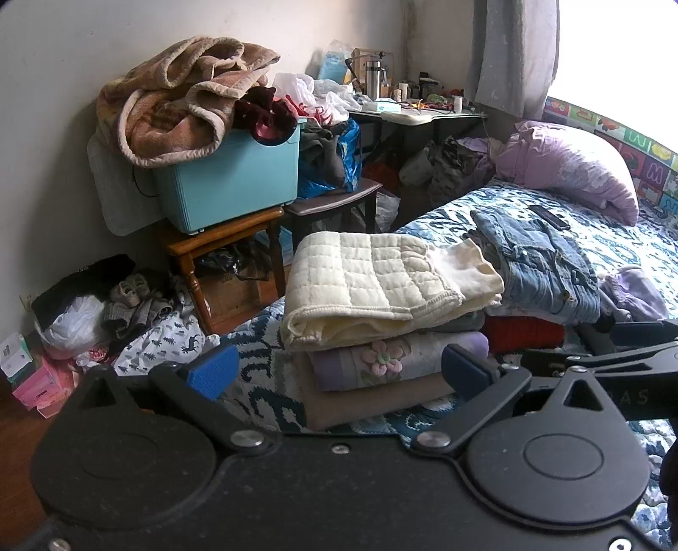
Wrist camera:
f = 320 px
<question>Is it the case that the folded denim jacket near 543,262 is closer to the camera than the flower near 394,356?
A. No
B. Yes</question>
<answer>A. No</answer>
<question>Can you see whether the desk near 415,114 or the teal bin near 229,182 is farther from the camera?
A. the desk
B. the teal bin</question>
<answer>A. the desk</answer>
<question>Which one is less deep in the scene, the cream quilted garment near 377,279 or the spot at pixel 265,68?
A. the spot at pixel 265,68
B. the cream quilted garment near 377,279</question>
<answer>B. the cream quilted garment near 377,279</answer>
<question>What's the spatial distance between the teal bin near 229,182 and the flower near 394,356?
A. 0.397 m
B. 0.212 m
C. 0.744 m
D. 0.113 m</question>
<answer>C. 0.744 m</answer>
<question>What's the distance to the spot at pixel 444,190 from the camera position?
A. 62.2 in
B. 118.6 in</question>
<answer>A. 62.2 in</answer>
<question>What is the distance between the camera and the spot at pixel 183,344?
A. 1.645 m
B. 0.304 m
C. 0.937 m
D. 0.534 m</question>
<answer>C. 0.937 m</answer>
